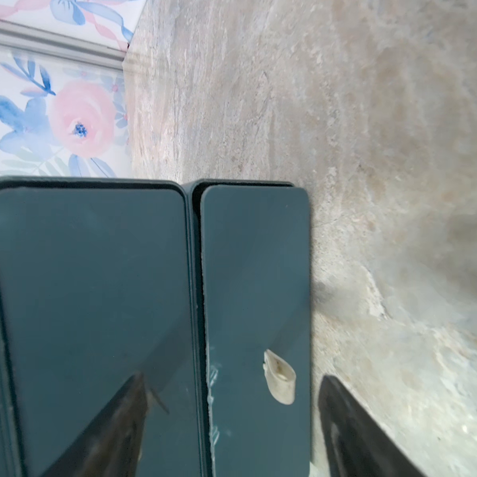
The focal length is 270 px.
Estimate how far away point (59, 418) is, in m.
0.104
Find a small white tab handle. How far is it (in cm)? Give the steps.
Location: (279, 376)
Edges: (266, 380), (295, 372)
Size in pixels = sqrt((295 - 266)^2 + (380 - 372)^2) = 30 px
Real size: about 1.6 cm
Distance = focal length * real size / size in pixels = 270 * 1.6 / 30 = 14.4 cm
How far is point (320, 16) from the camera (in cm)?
14.8
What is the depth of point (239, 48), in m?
0.212
